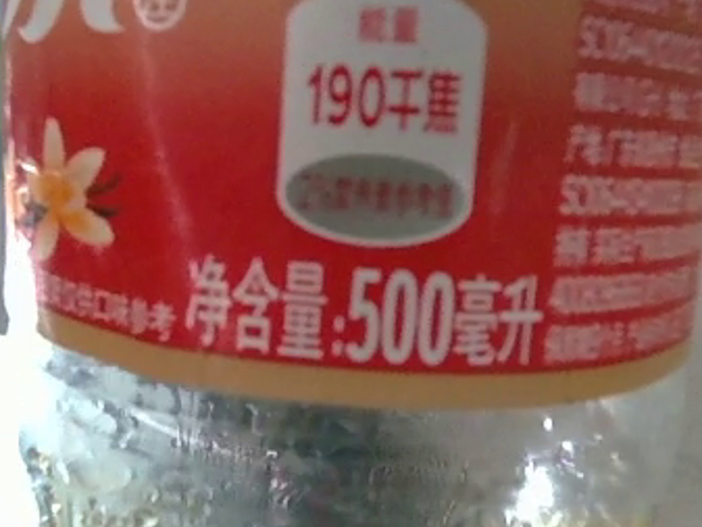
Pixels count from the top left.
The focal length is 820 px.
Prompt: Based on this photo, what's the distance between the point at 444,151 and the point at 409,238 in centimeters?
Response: 0.6 centimeters

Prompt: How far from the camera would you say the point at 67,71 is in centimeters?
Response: 5.4 centimeters

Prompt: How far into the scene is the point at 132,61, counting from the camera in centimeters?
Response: 5.0 centimeters

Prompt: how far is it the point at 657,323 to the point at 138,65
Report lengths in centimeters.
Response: 4.2 centimeters

